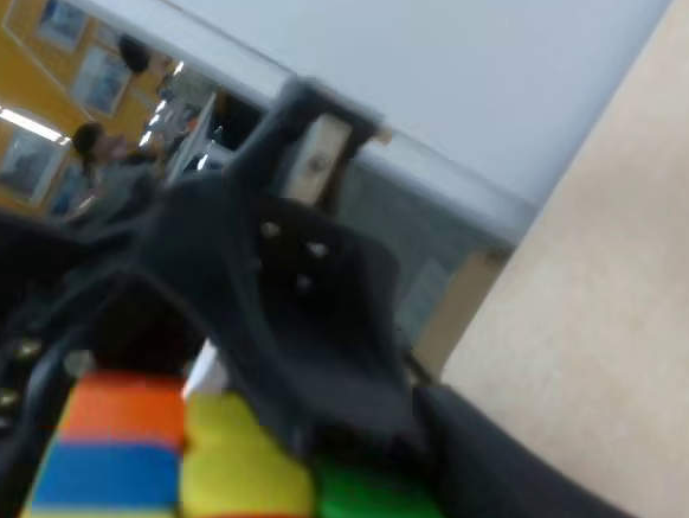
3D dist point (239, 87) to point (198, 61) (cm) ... 4.2
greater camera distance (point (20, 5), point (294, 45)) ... point (20, 5)
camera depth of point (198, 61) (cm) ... 64.1
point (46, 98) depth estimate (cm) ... 426.2
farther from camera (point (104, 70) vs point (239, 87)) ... point (104, 70)
